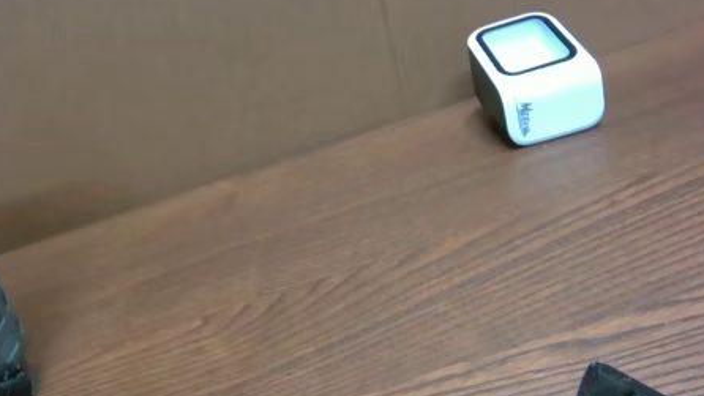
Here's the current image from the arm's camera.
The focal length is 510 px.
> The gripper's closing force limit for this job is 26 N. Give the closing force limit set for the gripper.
26 N
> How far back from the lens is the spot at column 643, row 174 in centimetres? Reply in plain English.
That's 42.7 centimeters.
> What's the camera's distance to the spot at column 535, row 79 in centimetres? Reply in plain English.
The depth is 48.8 centimeters.
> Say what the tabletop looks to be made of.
Wood or wood-look laminate
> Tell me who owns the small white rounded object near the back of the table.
I can't tell from the photo who owns it.
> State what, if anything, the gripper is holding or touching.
The gripper doesn't appear to be holding or touching anything in view.
